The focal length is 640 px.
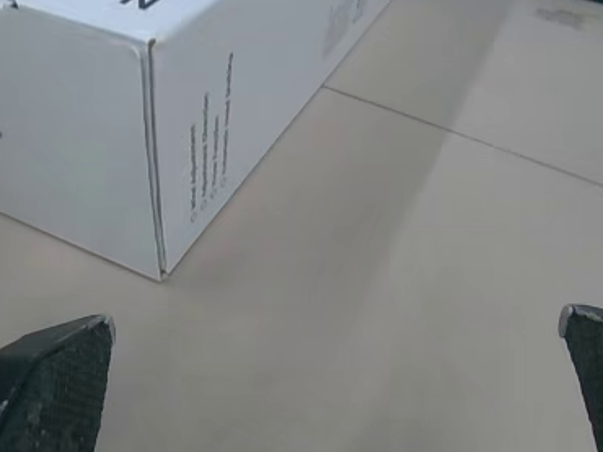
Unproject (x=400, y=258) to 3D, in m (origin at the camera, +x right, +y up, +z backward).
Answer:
(0.035, -0.012, -0.229)

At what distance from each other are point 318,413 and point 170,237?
0.072 metres

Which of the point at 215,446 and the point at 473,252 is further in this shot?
the point at 473,252

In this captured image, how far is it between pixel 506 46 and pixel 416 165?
4.96 inches

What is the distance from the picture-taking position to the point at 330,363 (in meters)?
0.194

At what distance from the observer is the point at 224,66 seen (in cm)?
19.7

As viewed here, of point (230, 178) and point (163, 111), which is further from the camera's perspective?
point (230, 178)

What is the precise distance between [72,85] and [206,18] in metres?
0.041

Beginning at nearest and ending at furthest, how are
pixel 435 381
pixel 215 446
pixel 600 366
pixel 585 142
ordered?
pixel 600 366, pixel 215 446, pixel 435 381, pixel 585 142

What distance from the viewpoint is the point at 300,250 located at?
226mm

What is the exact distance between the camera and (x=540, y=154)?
28.7 cm

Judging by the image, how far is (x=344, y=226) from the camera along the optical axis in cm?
23.8

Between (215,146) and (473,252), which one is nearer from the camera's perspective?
(215,146)

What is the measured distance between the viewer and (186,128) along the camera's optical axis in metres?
0.188

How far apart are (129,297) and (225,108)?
68mm

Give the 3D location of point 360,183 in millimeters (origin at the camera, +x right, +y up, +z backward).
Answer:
(23, 16, -256)

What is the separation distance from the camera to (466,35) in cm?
35.6

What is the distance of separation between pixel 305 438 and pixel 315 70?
0.547 ft

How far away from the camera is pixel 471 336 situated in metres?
0.207

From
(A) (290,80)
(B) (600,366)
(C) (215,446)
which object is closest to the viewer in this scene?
(B) (600,366)

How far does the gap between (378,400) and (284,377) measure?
29 millimetres

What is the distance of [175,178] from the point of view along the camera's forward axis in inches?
7.58

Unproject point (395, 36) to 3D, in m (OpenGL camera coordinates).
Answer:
(0.048, 0.097, -0.341)
